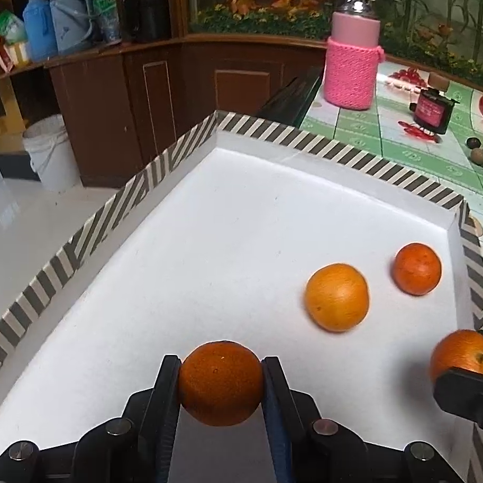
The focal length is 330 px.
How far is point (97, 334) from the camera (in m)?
0.159
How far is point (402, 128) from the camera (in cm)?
36.4
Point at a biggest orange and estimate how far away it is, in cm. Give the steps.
Position in the image: (221, 377)
Edge pixels: (218, 341), (222, 426)
Span in pixels = √((222 - 218)² + (426 - 341)²) = 85 px
True span ≈ 2.9 cm
Depth = focal length · true span / span in pixels = 330 · 2.9 / 85 = 11.3 cm
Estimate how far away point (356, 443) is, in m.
0.070
